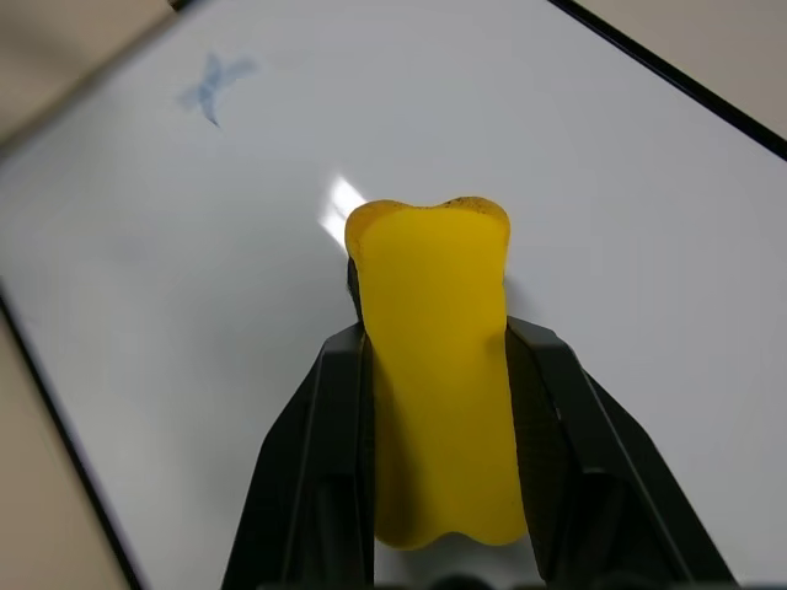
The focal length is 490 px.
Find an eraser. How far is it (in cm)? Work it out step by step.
Pixel: (435, 370)
Edge pixels: (425, 206), (444, 535)
Size in pixels = sqrt((444 - 425)**2 + (535 - 206)**2) = 330 px
Physical size ~ 6.3 cm
Distance = focal length * physical size / size in pixels = 490 * 6.3 / 330 = 9.4 cm
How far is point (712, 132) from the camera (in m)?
0.15
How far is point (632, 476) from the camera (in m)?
0.06
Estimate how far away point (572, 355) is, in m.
0.08
